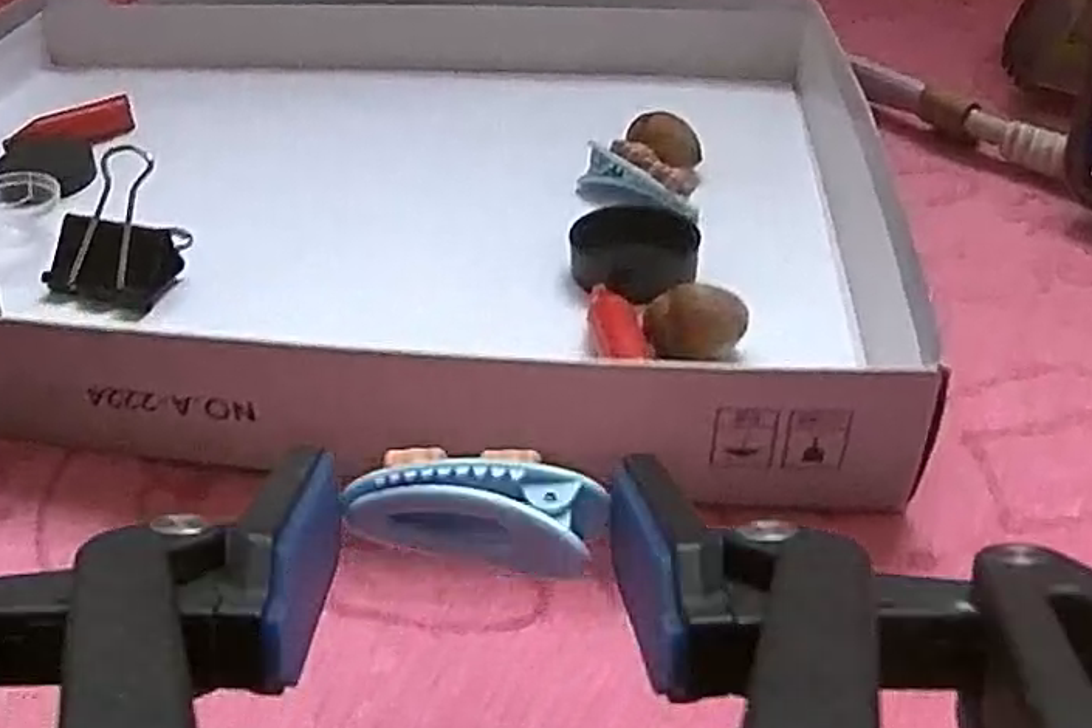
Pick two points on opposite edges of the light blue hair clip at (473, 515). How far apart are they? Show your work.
Real span ≈ 1.3 cm
Opposite edges: (465, 558), (484, 459)
Span in the image = sqrt((484 - 465)^2 + (558 - 459)^2) = 101 px
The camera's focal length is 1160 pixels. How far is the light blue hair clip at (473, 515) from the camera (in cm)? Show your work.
Depth = focal length * real span / span in the image = 1160 * 1.3 / 101 = 14.9 cm
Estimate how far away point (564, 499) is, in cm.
14.1
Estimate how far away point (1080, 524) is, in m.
0.209
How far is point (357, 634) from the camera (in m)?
0.199
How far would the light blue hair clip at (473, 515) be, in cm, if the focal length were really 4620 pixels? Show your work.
Depth = focal length * real span / span in the image = 4620 * 1.3 / 101 = 59.5 cm
